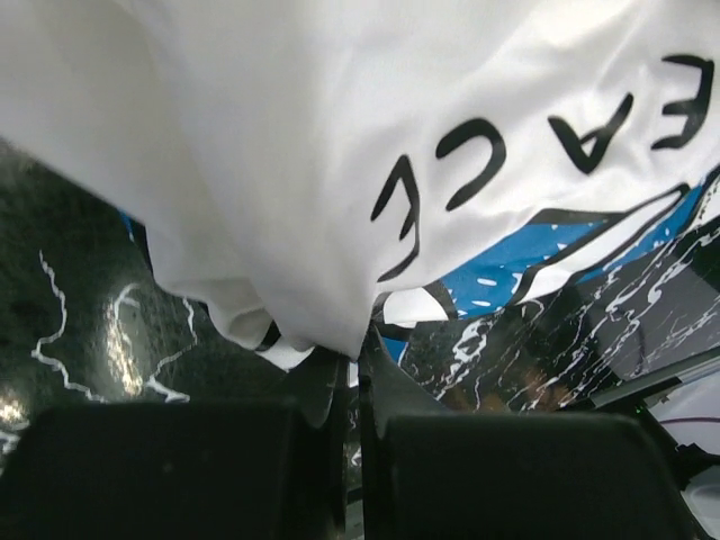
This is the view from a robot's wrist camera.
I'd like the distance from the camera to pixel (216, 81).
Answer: 9.3 centimeters
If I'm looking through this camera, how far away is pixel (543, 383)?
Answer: 36.8 centimeters
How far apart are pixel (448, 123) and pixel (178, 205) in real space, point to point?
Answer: 7.5 centimeters
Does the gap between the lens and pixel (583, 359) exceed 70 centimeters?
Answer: no
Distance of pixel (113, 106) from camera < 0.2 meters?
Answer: yes
